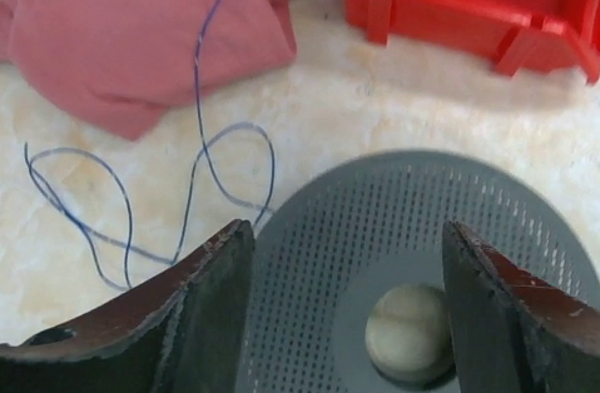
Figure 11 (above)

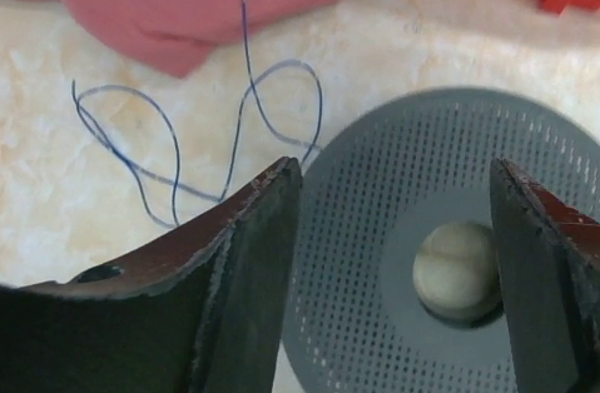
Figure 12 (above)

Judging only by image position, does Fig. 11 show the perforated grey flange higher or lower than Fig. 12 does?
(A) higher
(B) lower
B
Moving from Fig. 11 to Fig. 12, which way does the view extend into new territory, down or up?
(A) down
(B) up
A
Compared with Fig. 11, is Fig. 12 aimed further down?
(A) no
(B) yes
B
